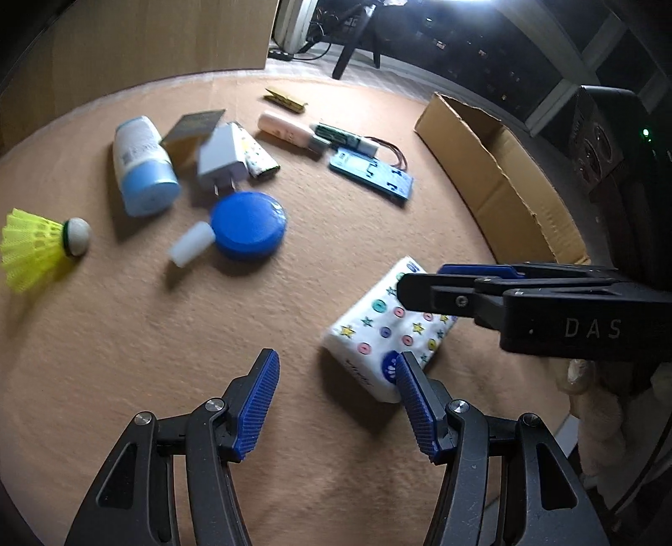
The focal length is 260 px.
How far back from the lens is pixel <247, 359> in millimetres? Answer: 132
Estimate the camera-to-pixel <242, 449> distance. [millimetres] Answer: 63
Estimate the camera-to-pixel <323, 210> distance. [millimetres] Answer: 188
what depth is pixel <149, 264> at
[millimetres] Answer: 134
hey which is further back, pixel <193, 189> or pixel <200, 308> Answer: pixel <193, 189>
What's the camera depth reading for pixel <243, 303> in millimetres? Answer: 144
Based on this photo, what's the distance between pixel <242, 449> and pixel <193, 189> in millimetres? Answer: 177
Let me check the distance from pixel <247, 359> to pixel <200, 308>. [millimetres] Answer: 41
